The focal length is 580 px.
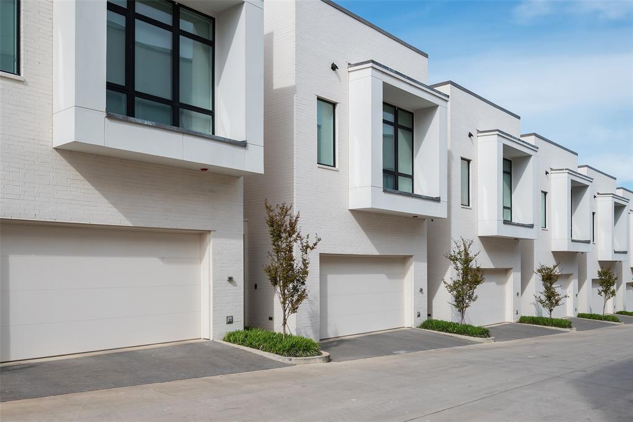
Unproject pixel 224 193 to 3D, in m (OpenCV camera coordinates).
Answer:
(-2.17, -0.42, 13.67)

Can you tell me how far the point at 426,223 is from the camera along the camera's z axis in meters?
21.3

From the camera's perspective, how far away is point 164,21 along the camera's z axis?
12.4 metres

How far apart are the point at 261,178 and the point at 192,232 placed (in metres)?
3.38

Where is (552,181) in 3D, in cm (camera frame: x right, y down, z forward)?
(1266, -156, 3116)

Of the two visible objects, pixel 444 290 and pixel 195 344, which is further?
pixel 444 290

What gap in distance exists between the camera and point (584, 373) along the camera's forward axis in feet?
41.3

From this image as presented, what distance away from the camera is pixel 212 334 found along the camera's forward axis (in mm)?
13266

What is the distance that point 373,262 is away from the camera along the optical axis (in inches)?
723

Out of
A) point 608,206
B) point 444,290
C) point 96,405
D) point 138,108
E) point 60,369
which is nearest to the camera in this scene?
point 96,405

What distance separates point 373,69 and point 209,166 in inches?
258

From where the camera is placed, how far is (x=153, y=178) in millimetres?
12117

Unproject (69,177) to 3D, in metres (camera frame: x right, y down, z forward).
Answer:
(-4.54, -0.61, 10.69)

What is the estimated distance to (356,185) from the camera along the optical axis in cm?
1678

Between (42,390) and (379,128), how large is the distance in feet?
37.2

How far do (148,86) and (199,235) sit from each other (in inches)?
141

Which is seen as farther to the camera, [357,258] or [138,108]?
[357,258]

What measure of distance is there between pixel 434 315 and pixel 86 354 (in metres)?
14.1

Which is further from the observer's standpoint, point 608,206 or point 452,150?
point 608,206

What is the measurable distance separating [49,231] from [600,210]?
3599cm

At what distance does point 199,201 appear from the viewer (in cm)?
1307

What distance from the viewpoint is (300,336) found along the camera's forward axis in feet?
46.5

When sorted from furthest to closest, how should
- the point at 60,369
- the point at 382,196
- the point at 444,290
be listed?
the point at 444,290 > the point at 382,196 > the point at 60,369
